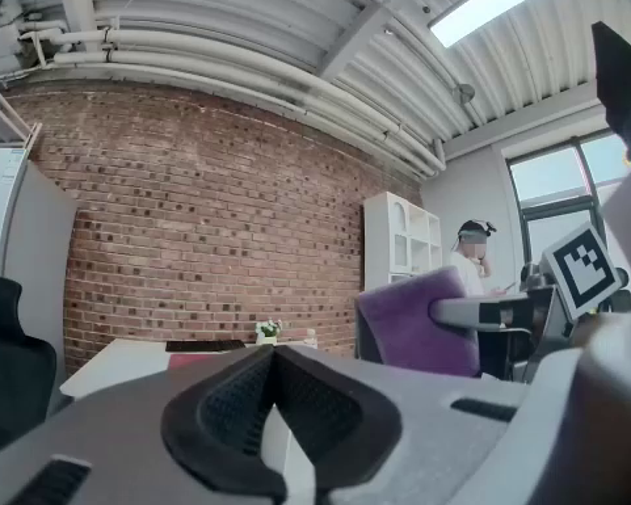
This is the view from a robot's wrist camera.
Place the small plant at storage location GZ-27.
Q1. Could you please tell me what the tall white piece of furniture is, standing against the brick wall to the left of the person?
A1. A white shelving cabinet

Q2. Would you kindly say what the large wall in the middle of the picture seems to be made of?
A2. It seems to be made of reddish-brown bricks.

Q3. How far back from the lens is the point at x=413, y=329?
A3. It's roughly 0.223m from the lens.

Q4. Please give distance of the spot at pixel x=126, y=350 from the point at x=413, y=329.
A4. They're about 1.147m apart.

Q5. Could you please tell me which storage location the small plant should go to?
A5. The small plant should go to storage location GZ-27.

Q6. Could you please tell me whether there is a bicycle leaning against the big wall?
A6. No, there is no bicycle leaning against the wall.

